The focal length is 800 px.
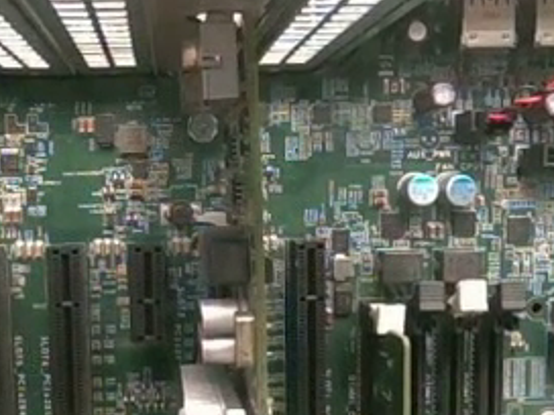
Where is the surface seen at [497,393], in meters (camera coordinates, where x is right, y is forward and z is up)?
(0.058, 0.219, -0.050)

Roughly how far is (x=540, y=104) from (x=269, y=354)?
0.095 meters

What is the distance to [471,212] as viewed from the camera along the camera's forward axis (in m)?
0.218

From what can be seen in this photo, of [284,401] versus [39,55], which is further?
[284,401]

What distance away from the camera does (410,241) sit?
0.710 feet

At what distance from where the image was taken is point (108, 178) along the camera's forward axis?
0.672ft

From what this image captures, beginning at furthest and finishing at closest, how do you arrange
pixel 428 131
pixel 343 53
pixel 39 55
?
pixel 428 131 → pixel 343 53 → pixel 39 55

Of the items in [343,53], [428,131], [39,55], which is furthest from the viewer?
[428,131]

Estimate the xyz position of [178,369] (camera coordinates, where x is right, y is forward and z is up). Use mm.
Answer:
(-26, 209, -43)

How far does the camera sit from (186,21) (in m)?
0.138

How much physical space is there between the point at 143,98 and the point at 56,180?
3.1cm

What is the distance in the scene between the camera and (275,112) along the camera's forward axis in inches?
8.30

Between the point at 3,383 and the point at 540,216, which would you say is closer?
the point at 3,383

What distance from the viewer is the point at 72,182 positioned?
0.204 metres

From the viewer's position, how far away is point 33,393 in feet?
0.666

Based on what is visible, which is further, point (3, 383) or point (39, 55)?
point (3, 383)

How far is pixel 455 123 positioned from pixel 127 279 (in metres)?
0.094

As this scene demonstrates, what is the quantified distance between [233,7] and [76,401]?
0.397 feet

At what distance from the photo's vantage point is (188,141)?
208mm

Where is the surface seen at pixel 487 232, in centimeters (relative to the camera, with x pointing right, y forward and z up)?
(5.5, 22.0, -0.7)

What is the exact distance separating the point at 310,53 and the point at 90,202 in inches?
2.64

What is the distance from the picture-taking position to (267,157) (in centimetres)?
21.1
